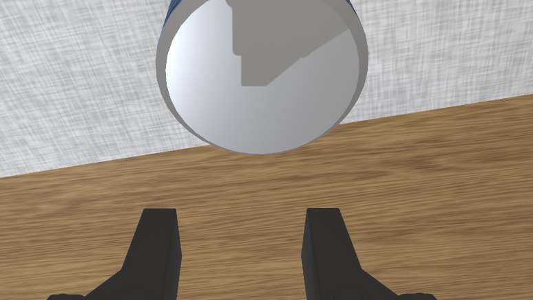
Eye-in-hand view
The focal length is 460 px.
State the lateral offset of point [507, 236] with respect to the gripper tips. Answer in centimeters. Right 22.2 centimeters.
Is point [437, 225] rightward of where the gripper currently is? Yes.
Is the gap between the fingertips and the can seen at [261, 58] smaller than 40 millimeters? No.
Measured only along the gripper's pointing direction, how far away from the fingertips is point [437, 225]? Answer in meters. 0.167 meters.
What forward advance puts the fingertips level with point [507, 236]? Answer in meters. 0.168 meters.
